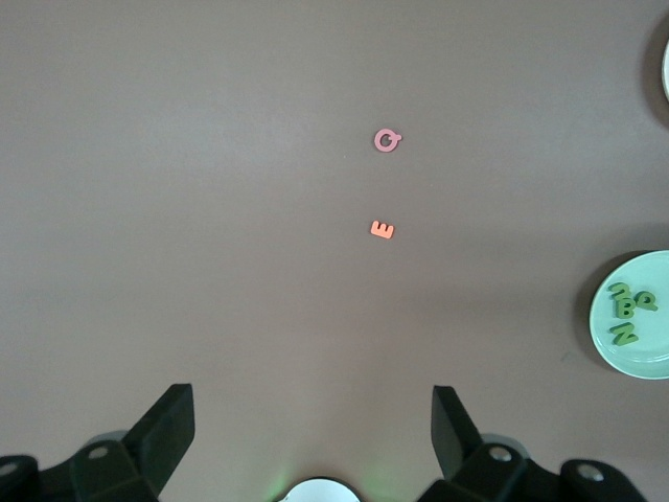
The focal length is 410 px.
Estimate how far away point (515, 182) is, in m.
0.597
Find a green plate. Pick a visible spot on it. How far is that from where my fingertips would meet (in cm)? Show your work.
Where the fingertips would meet: at (312, 408), depth ≈ 16.4 cm
Green plate: at (638, 350), depth ≈ 62.5 cm
Forward = object depth - fingertip depth = 62.5 - 16.4 = 46.1 cm
Right of the fingertips ≈ 47.8 cm
Down from the fingertips ≈ 8.6 cm
Straight-line distance = √(forward² + right² + down²) = √(46.1² + 47.8² + 8.6²) = 67.0 cm
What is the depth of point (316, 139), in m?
0.608
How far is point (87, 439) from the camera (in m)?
0.734
